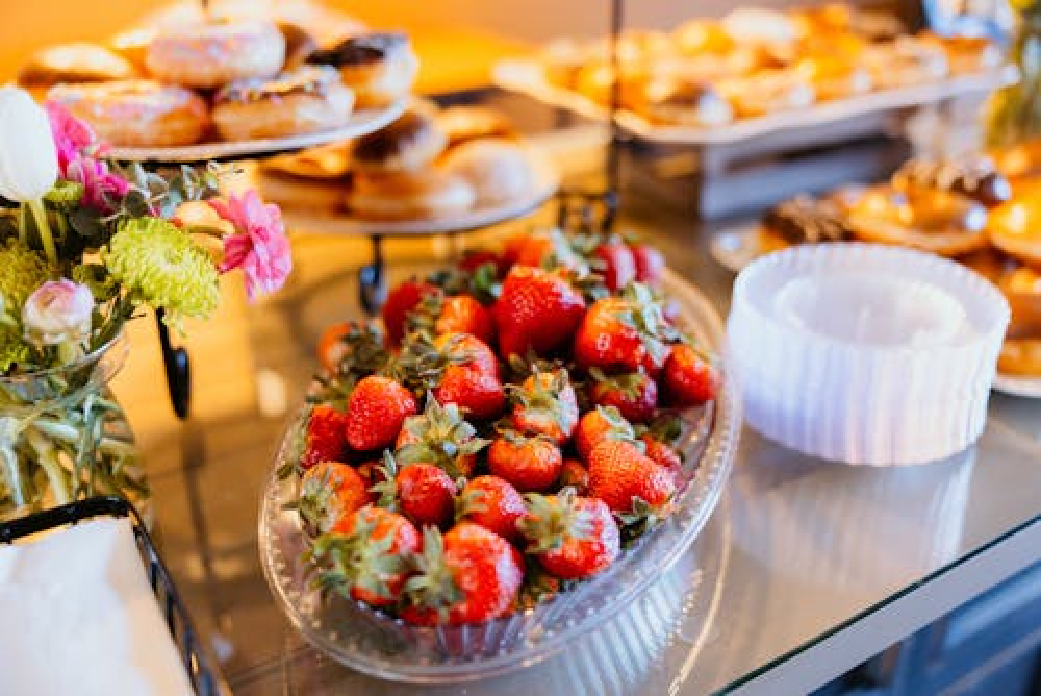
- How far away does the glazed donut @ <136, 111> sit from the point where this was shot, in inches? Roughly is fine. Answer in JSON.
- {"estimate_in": 31}
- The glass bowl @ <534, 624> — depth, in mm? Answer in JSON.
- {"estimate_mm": 651}
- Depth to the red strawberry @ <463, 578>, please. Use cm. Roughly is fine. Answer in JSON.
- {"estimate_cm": 62}
